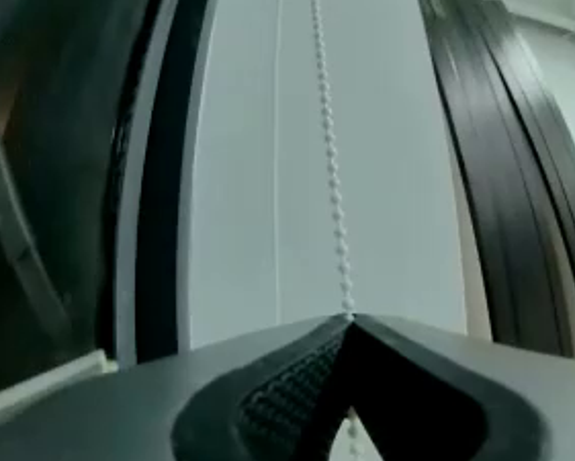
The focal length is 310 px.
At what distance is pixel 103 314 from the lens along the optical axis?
0.624 ft

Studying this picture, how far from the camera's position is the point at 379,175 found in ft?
0.895

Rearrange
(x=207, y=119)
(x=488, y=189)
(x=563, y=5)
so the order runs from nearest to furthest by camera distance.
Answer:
1. (x=207, y=119)
2. (x=488, y=189)
3. (x=563, y=5)

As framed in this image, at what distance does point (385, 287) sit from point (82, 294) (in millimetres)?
225

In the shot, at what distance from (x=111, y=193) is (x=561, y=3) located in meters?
2.874

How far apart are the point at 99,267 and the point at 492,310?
16.24 inches

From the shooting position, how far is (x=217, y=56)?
27.6 cm

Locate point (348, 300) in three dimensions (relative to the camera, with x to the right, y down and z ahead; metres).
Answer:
(0.050, 0.060, 0.260)

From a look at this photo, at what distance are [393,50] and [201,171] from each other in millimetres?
242

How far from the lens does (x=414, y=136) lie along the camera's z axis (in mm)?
278

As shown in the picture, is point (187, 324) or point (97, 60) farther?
point (187, 324)

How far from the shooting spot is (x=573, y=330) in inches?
17.49

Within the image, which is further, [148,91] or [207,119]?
[207,119]

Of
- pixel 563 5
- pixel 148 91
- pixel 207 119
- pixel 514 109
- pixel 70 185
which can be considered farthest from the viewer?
pixel 563 5

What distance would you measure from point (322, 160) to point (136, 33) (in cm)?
19.0

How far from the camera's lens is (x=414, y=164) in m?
0.276

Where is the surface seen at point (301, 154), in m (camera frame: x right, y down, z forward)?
(0.012, -0.067, 0.271)

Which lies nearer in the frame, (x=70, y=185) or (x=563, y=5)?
(x=70, y=185)

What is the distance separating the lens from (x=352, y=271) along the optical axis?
10.41 inches

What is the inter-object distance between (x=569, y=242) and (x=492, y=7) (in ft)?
1.889

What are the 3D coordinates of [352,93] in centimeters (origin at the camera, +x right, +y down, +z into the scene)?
(6.3, -13.5, 27.9)

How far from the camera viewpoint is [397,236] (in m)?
0.269

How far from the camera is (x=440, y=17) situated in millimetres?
357
